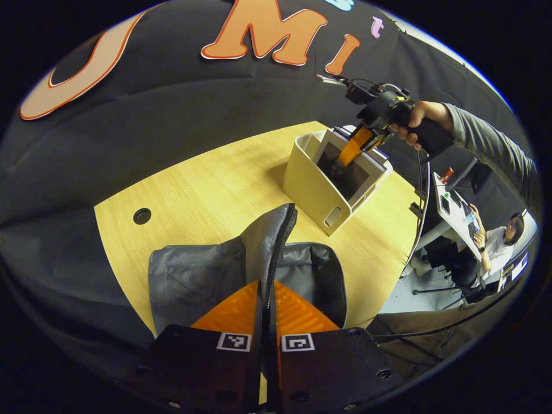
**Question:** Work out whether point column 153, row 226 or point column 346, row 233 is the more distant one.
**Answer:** point column 346, row 233

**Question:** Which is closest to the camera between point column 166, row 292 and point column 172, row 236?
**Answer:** point column 166, row 292

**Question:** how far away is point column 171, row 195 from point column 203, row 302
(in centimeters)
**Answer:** 35.7 cm

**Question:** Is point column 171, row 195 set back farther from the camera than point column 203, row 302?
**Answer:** yes

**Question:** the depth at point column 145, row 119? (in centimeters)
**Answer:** 32.3 cm

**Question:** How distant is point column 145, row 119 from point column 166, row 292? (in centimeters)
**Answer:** 47.2 cm

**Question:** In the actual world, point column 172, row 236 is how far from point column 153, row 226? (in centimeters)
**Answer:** 7.0 cm

